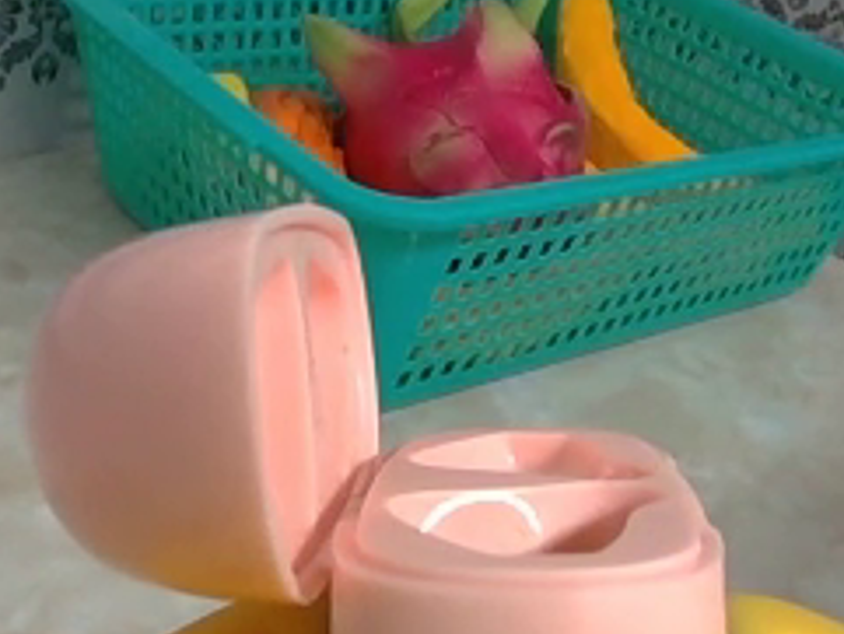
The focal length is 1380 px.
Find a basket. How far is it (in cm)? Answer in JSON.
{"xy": [492, 285], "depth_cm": 48.6}
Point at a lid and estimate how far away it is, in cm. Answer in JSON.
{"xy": [204, 380], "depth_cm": 7.3}
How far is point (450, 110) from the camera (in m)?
0.55
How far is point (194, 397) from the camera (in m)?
0.07
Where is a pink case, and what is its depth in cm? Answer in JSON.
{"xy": [530, 607], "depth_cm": 6.2}
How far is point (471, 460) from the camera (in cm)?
8.0
